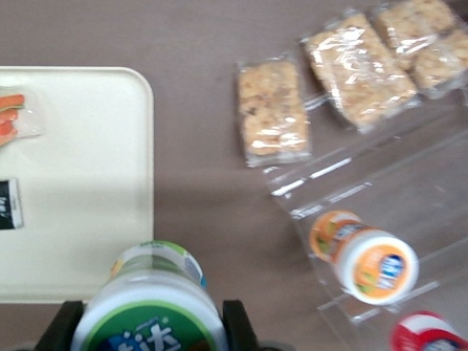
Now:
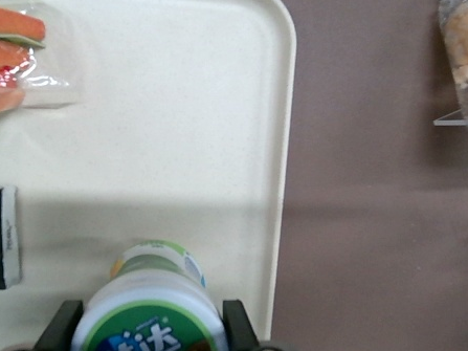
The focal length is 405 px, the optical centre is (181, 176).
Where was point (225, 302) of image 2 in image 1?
on the gripper
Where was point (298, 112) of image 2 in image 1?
[161, 131]
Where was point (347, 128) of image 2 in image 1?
[189, 138]
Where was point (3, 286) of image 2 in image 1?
[13, 227]
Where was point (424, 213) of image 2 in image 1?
[238, 182]
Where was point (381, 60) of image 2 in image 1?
[205, 100]
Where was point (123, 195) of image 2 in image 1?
[71, 180]
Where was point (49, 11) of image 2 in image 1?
[25, 88]
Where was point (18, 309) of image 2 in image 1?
[23, 241]
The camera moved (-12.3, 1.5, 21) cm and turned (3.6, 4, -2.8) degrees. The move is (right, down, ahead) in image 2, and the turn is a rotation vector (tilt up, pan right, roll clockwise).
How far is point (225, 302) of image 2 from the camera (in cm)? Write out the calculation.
Match in image 1: it moves with the camera, so can't triangulate
Depth by eye: about 14.0 cm
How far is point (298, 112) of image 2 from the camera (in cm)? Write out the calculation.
Match in image 1: (161, 131)
Lens distortion: small
Without the rotation = (161, 131) rotated by (-3.6, -4, 2.8) degrees = (134, 155)
Disparity in x = 134 - 298 = -164 px
Pixels from centre = 134 - 181 = -47 px
Depth = (focal length * move right - pixels from centre * move ahead) / disparity = (405 * (-12.3) - (-47) * 21) / (-164) = (-4981.5 - (-987)) / (-164) = -3994.5 / (-164) = 24.4 cm
